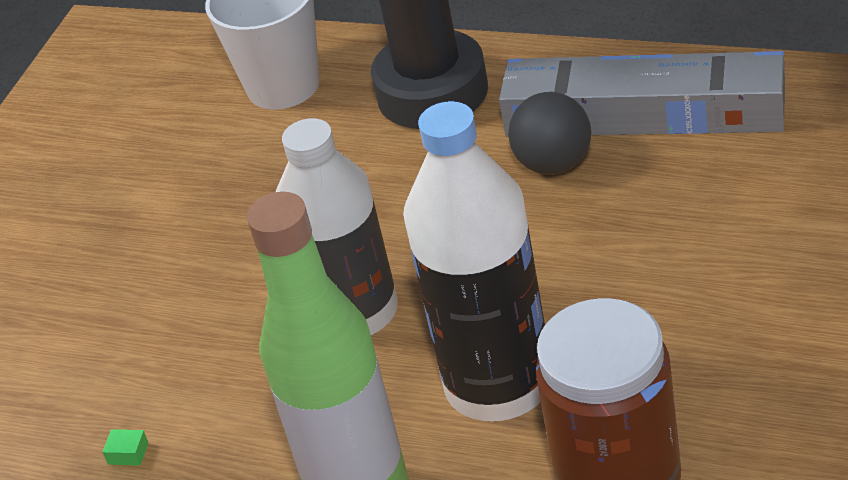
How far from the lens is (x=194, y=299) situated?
1197 millimetres

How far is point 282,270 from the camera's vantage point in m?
0.900

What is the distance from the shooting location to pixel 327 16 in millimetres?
2902

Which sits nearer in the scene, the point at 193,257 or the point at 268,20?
the point at 193,257

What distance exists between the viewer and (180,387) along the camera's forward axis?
3.738ft

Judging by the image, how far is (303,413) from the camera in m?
0.953

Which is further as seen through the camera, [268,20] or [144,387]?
[268,20]

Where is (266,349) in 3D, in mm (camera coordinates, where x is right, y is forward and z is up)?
(-83, 941, -58)

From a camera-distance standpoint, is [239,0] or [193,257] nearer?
[193,257]

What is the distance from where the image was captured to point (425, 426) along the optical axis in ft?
3.547

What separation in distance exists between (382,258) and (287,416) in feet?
0.612

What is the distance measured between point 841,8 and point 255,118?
158.3cm

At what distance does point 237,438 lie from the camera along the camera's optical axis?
3.606 feet

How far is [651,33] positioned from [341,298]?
6.129ft

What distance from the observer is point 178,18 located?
56.89 inches

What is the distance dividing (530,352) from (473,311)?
0.189 ft

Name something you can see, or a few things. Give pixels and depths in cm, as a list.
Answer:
- jar (607, 394): 92.9 cm
- cup (270, 49): 128.7 cm

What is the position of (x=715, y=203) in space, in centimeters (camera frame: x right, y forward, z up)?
(19.3, 118.2, 2.4)
